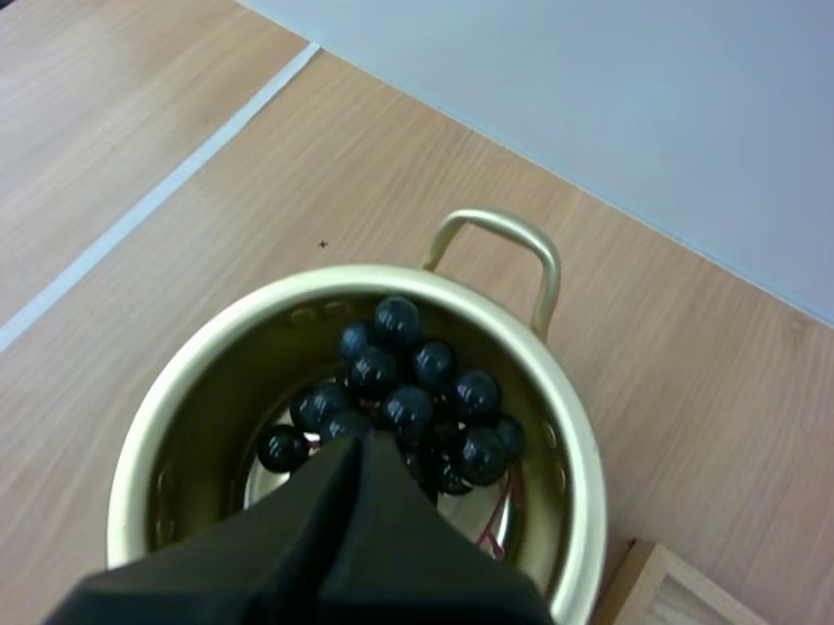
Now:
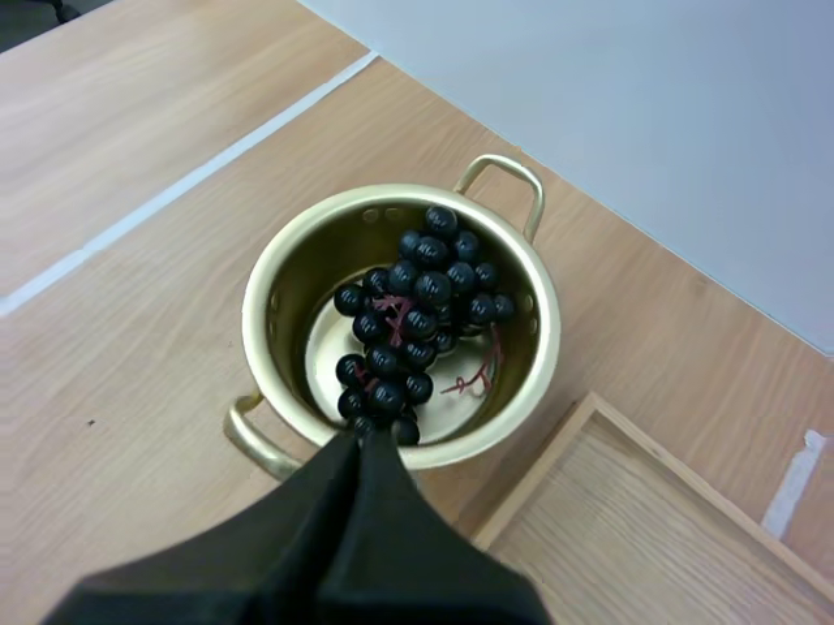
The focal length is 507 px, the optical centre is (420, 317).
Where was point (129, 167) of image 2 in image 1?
[8, 253]
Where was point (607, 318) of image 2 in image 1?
[667, 399]
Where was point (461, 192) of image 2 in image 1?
[431, 267]
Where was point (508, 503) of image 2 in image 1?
out of view
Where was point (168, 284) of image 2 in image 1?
[61, 419]
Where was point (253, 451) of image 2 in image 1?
out of view
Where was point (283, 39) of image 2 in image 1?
[197, 44]
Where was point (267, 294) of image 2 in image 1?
[143, 485]
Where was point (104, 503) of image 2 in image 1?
out of view
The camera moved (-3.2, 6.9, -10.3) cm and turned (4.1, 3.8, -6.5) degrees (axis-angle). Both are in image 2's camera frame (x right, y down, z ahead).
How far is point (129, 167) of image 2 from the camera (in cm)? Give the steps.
Same point in image 1: (8, 253)
Lens distortion: small
With the camera's turn undone = (8, 253) rotated by (-4.1, -3.8, 6.5) degrees = (-38, 237)
Shift in x = -38 - 129 = -167 px
Pixels from centre = -38 - 420 = -458 px
Depth = (focal length · move right - pixels from centre · move ahead) / shift = (507 · (-3.2) - (-458) · (-10.3)) / (-167) = (-1622.4 - 4717.4) / (-167) = -6339.8 / (-167) = 38.0 cm
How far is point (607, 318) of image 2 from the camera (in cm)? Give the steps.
Same point in image 1: (667, 399)
Lens distortion: small
With the camera's turn undone = (667, 399) rotated by (-4.1, -3.8, 6.5) degrees = (618, 459)
Shift in y = 459 - 318 = 141 px
Pixels from centre = 459 - 317 = 142 px
Depth = (focal length · move down - pixels from centre · move ahead) / shift = (507 · 6.9 - 142 · (-10.3)) / 141 = (3498.3 - (-1462.6)) / 141 = 4960.9 / 141 = 35.2 cm
